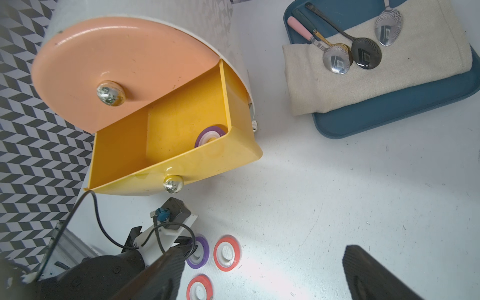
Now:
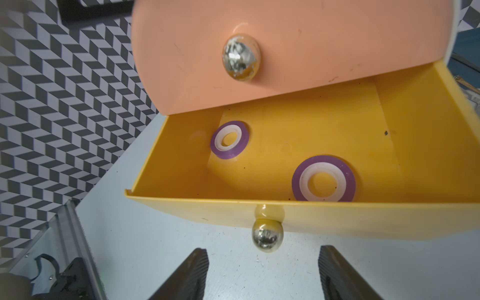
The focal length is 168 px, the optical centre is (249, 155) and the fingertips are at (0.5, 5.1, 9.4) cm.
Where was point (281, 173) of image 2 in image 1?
[193, 143]
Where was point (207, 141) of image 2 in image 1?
[142, 136]
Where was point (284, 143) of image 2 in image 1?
[191, 124]
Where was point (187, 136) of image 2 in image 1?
[122, 139]
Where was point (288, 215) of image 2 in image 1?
[179, 167]
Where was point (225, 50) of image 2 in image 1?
[97, 94]
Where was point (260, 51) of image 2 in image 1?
[121, 85]
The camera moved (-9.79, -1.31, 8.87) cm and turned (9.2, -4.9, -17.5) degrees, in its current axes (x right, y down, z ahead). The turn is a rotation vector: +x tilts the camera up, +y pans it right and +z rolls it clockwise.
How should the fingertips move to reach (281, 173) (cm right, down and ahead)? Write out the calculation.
In image 1: (193, 143)
Lens distortion: small
Without the rotation = (193, 143) rotated by (-9.2, 4.9, 17.5) degrees = (211, 156)
Parallax in x = 211 - 281 = -70 px
Pixels from centre = 211 - 249 = -38 px
Depth = (focal length · move right - pixels from centre · move ahead) / parallax = (168 · (-9.79) - (-38) · 8.87) / (-70) = (-1644.72 - (-337.06)) / (-70) = -1307.66 / (-70) = 18.7 cm
Right of the camera ≈ 3.5 cm
Down from the camera ≈ 1.8 cm
From the fingertips = (right, down, depth) - fingertips = (3.5, 1.8, 18.7) - (0.5, 5.1, 9.4) = (3.0, -3.3, 9.3) cm
Between the fingers? no
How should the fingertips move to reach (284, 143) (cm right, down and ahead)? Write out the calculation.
In image 1: (191, 124)
Lens distortion: small
Without the rotation = (191, 124) rotated by (-9.2, 4.9, 17.5) degrees = (215, 138)
Parallax in x = 215 - 284 = -69 px
Pixels from centre = 215 - 249 = -34 px
Depth = (focal length · move right - pixels from centre · move ahead) / parallax = (168 · (-9.79) - (-34) · 8.87) / (-69) = (-1644.72 - (-301.58)) / (-69) = -1343.14 / (-69) = 19.5 cm
Right of the camera = (x - centre x) · depth / focal length = (284 - 249) · 19.5 / 168 = 4.1 cm
Down from the camera = (y - centre y) · depth / focal length = (143 - 155) · 19.5 / 168 = -1.4 cm
From the fingertips = (right, down, depth) - fingertips = (4.1, -1.4, 19.5) - (0.5, 5.1, 9.4) = (3.6, -6.5, 10.1) cm
Between the fingers? no
